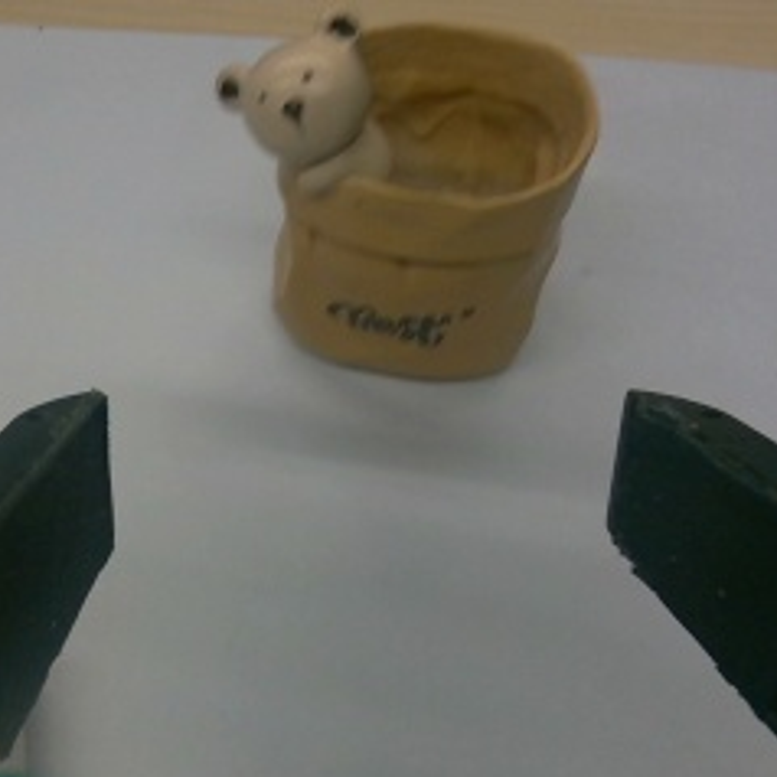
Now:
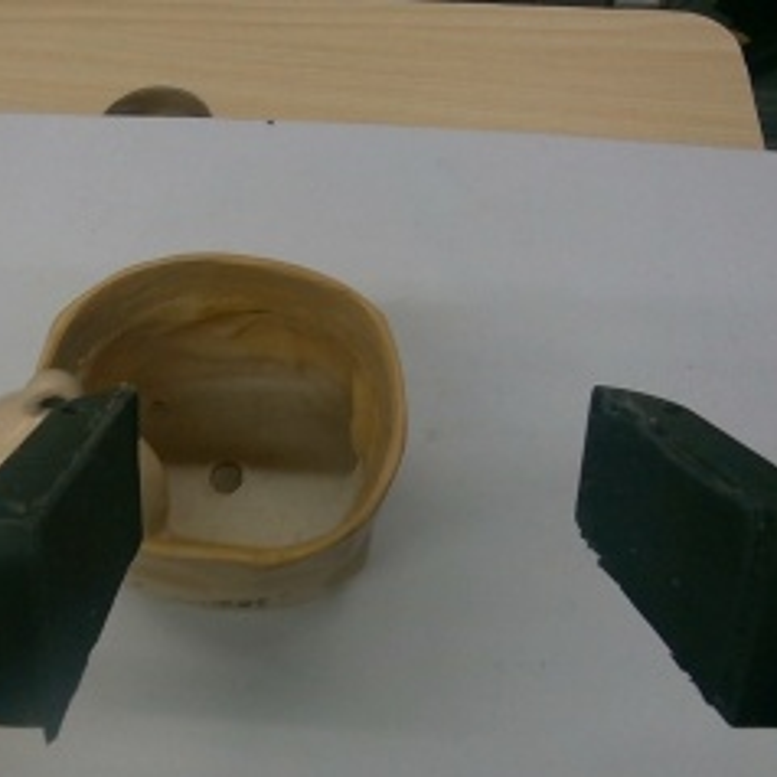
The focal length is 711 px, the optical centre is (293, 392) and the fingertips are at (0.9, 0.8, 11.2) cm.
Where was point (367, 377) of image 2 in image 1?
[557, 141]
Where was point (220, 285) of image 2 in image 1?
[436, 57]
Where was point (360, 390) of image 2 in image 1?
[545, 158]
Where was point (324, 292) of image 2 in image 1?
[527, 54]
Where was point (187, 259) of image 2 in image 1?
[414, 26]
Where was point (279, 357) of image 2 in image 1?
[461, 170]
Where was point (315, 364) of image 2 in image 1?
[492, 176]
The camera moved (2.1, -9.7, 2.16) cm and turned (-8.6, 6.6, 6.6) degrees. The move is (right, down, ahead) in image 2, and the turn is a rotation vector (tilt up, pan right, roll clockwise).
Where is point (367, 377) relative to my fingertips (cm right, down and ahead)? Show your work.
Match in image 1: (557, 141)
Lens distortion: small
With the camera's turn undone = (557, 141) rotated by (8.6, -6.6, -6.6) degrees = (445, -1)
Parallax in y = -1 - 377 = -378 px
Pixels from centre = -1 - 392 = -393 px
Depth = (focal length * move down - pixels from centre * move ahead) / parallax = (711 * (-9.7) - (-393) * 2.16) / (-378) = (-6896.7 - (-848.88)) / (-378) = -6047.82 / (-378) = 16.0 cm
Right of the camera = (x - centre x) * depth / focal length = (367 - 293) * 16.0 / 711 = 1.7 cm
Down from the camera = (y - centre y) * depth / focal length = (377 - 392) * 16.0 / 711 = -0.3 cm
Offset = (right, down, depth) - fingertips = (1.7, -0.3, 16.0) - (0.9, 0.8, 11.2) = (0.8, -1.1, 4.8) cm
Between the fingers? no
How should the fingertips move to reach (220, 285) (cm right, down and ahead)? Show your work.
Match in image 1: (436, 57)
Lens distortion: small
With the camera's turn undone = (436, 57) rotated by (8.6, -6.6, -6.6) degrees = (313, -89)
Parallax in y = -89 - 285 = -374 px
Pixels from centre = -89 - 392 = -481 px
Depth = (focal length * move down - pixels from centre * move ahead) / parallax = (711 * (-9.7) - (-481) * 2.16) / (-374) = (-6896.7 - (-1038.96)) / (-374) = -5857.74 / (-374) = 15.7 cm
Right of the camera = (x - centre x) * depth / focal length = (220 - 293) * 15.7 / 711 = -1.6 cm
Down from the camera = (y - centre y) * depth / focal length = (285 - 392) * 15.7 / 711 = -2.4 cm
Offset = (right, down, depth) - fingertips = (-1.6, -2.4, 15.7) - (0.9, 0.8, 11.2) = (-2.5, -3.2, 4.5) cm
Between the fingers? no
